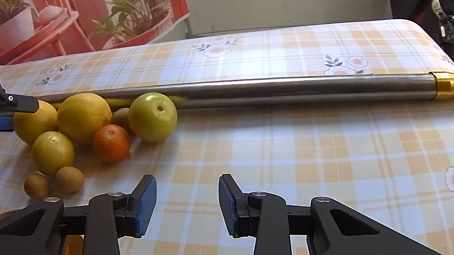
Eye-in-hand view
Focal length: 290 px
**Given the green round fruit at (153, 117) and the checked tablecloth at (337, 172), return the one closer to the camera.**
The checked tablecloth.

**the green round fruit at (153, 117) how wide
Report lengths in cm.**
4.7 cm.

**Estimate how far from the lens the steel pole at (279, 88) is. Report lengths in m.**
0.270 m.

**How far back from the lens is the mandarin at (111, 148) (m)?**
0.266 m.

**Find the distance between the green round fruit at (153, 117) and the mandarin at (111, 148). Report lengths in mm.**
50 mm.

